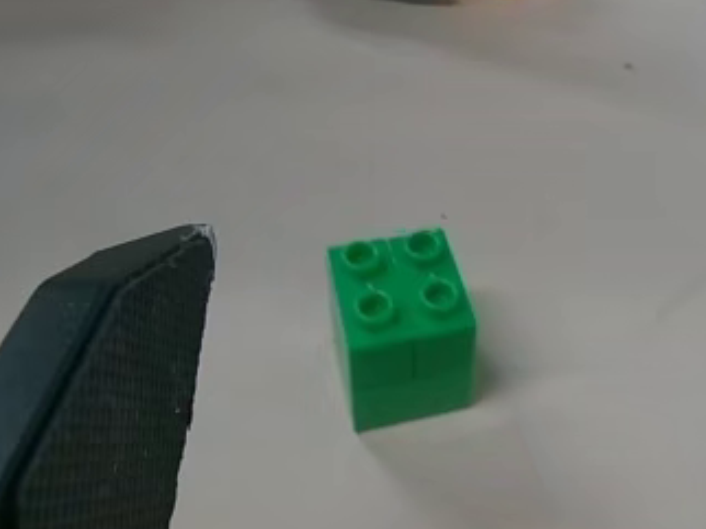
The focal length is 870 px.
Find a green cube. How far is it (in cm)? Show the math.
Location: (404, 314)
Opposite edges: (387, 239), (423, 416)
Apparent size = sqrt((423 - 387)^2 + (416 - 239)^2) = 181 px
Physical size: about 4.6 cm
Depth = focal length * physical size / apparent size = 870 * 4.6 / 181 = 22.1 cm
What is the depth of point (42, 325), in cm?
7.2
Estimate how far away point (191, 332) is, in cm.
9.3
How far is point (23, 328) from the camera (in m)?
0.072
